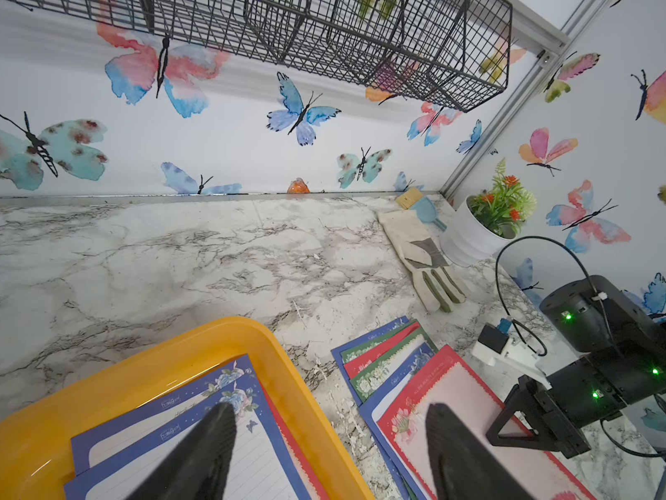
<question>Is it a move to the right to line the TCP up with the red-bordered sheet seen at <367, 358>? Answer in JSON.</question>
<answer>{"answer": true}</answer>
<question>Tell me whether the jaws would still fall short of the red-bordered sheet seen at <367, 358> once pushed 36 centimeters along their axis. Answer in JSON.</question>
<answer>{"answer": false}</answer>
